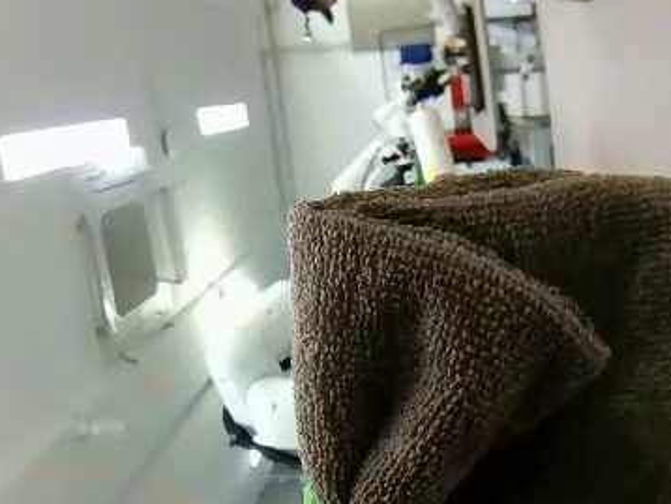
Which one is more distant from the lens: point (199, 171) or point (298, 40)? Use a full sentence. For point (199, 171) versus point (298, 40), the deeper object is point (298, 40).
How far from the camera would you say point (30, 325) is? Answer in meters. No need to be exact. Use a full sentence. In camera coordinates, point (30, 325) has a depth of 2.5m.
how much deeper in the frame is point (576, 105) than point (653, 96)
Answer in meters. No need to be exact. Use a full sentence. With point (653, 96) set to zero depth, point (576, 105) sits at 0.3m.
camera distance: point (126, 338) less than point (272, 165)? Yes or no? Yes
